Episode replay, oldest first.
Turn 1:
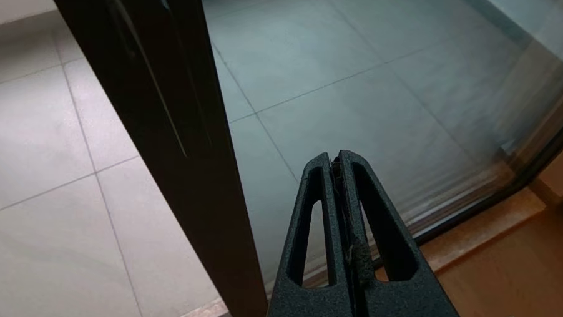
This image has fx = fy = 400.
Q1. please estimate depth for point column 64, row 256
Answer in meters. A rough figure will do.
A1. Approx. 1.3 meters

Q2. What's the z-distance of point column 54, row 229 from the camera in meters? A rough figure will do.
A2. Approx. 1.3 meters

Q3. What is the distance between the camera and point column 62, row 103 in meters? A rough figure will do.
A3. Approx. 1.6 meters

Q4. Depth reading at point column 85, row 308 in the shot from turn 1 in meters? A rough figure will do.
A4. Approx. 1.2 meters

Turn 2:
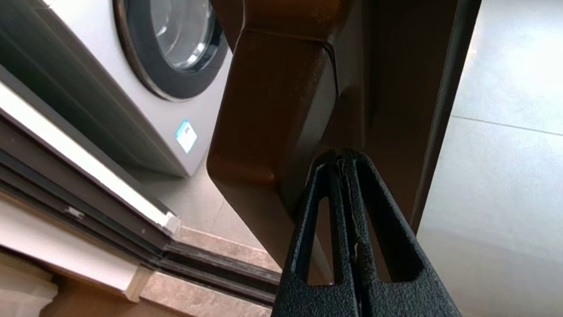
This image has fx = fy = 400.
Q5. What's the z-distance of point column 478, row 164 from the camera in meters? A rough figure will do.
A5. Approx. 1.2 meters

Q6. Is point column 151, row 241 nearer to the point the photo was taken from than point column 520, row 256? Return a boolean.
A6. False

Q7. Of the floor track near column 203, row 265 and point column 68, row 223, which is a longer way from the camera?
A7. The floor track near column 203, row 265

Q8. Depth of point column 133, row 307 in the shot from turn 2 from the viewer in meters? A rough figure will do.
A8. Approx. 1.2 meters

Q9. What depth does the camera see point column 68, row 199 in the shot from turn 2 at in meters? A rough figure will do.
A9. Approx. 0.9 meters

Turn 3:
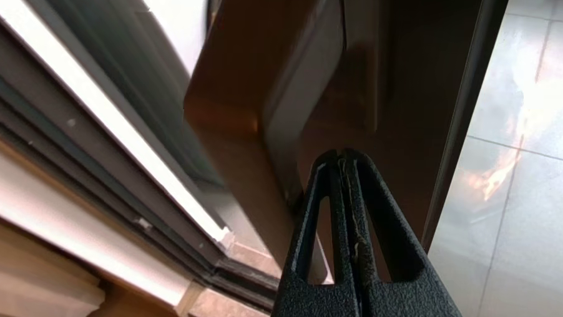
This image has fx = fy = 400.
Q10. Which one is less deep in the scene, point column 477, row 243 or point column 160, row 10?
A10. Point column 160, row 10

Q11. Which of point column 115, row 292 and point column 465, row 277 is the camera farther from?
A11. Point column 115, row 292

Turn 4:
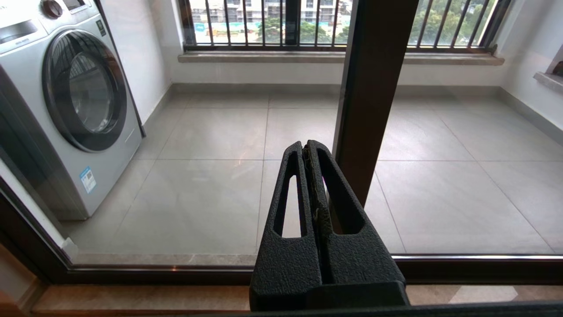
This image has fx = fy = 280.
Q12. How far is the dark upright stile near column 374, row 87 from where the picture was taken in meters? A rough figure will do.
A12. Approx. 0.5 meters

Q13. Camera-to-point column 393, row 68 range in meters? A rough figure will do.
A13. Approx. 0.4 meters

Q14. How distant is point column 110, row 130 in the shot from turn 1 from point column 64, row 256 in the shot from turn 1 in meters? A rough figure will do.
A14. Approx. 0.5 meters

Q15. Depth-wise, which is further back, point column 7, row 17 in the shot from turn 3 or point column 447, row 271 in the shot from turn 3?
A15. Point column 447, row 271 in the shot from turn 3

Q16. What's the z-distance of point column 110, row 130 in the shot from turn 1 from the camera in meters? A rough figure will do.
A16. Approx. 1.5 meters

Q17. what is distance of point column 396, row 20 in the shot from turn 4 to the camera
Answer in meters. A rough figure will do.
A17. Approx. 0.4 meters

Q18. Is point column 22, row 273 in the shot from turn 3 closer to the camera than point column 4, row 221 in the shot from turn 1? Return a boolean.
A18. True

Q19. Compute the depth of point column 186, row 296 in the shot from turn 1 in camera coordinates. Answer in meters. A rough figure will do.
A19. Approx. 1.2 meters

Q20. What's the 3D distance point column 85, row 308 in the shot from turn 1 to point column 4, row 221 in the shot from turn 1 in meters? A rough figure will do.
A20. Approx. 0.4 meters

